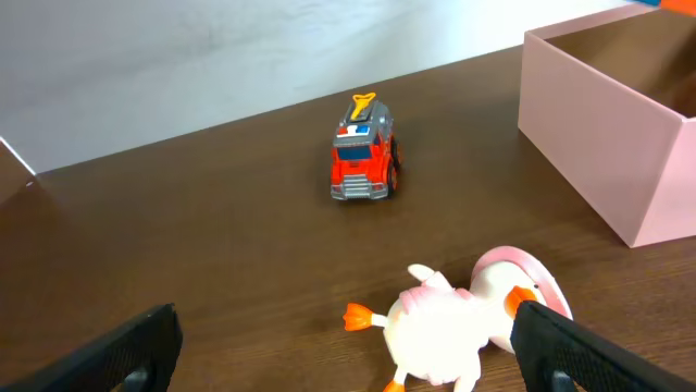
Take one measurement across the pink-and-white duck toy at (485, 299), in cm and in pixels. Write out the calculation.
Real size: about 10.2 cm
Edge pixels: (392, 358), (541, 264)
Apparent size = sqrt((541 - 392)^2 + (358 - 264)^2) = 176 px
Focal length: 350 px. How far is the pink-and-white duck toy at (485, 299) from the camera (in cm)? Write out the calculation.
Distance from the camera = focal length * real size / apparent size = 350 * 10.2 / 176 = 20.3 cm
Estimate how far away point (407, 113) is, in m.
0.475
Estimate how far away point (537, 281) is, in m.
0.196
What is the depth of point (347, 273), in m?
0.292
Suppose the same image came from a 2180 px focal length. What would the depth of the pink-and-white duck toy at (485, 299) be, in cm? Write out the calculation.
Distance from the camera = focal length * real size / apparent size = 2180 * 10.2 / 176 = 126.3 cm
